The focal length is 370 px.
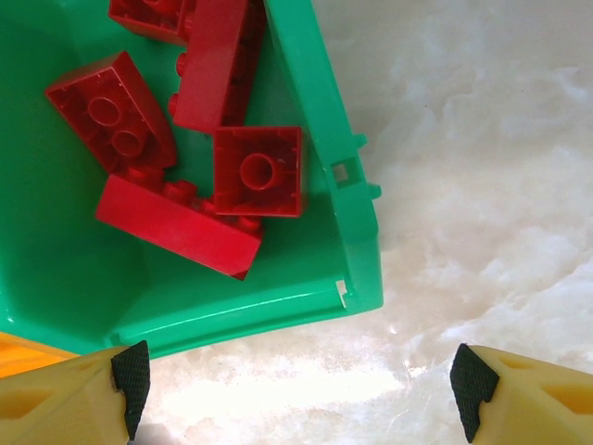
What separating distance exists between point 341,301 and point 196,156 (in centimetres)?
9.7

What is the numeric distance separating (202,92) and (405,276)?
121 millimetres

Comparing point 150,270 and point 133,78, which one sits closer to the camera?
point 133,78

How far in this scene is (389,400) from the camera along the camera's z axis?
185 millimetres

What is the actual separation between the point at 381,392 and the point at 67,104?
19.6cm

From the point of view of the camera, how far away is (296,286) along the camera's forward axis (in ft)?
0.450

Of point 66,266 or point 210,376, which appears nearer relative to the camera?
point 66,266

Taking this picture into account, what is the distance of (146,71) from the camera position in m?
0.172

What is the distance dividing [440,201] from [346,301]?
69 mm

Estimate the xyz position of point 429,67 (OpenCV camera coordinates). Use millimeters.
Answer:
(59, -70, 160)

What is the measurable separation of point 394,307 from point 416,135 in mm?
82

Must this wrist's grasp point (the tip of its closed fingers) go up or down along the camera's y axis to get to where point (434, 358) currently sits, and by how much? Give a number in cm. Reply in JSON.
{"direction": "down", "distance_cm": 3.0}

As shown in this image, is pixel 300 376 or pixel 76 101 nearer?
pixel 76 101

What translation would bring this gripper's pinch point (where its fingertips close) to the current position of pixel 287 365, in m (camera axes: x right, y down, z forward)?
(-0.005, 0.037, 0.095)

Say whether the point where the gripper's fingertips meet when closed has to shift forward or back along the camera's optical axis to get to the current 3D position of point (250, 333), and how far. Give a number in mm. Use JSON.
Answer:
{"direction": "forward", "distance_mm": 57}

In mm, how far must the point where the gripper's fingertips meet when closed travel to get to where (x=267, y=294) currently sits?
48

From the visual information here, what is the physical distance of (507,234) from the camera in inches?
6.53

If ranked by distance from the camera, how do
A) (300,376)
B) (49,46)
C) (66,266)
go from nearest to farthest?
(66,266) → (49,46) → (300,376)

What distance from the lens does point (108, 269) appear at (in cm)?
15.7

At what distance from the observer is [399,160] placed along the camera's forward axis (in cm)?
16.7

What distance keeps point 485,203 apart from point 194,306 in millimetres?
135

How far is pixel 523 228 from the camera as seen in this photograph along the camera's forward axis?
0.540ft

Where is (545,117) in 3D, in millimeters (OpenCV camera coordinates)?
(108, -47, 157)

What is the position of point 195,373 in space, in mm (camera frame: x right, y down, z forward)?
(-54, 79, 196)

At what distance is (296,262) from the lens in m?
0.156

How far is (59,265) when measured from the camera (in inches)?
5.22

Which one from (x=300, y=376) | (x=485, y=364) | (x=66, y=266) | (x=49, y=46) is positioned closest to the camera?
(x=485, y=364)
